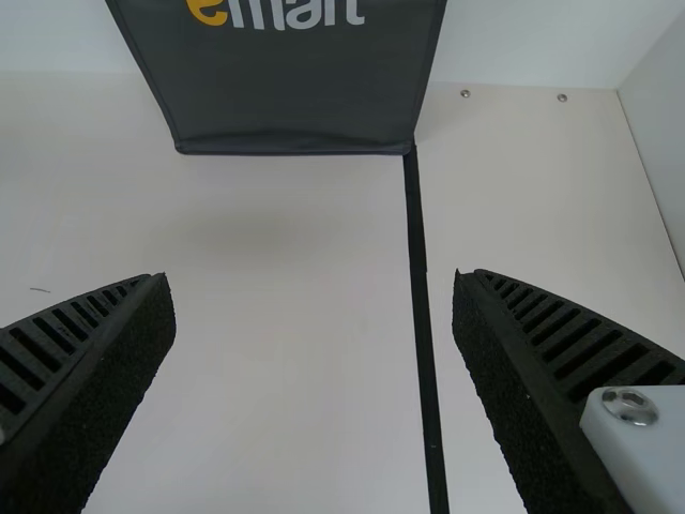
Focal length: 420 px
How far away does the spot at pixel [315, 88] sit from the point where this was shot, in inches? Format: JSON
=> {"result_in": 16.9}
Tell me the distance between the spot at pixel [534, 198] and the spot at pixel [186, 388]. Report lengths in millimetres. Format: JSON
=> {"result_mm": 454}
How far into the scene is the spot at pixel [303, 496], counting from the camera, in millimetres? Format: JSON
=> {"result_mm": 374}
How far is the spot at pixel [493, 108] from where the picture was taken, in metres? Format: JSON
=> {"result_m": 0.581}
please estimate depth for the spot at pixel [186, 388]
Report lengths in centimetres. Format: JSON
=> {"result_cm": 40.9}
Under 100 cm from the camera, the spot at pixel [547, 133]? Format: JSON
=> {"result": true}
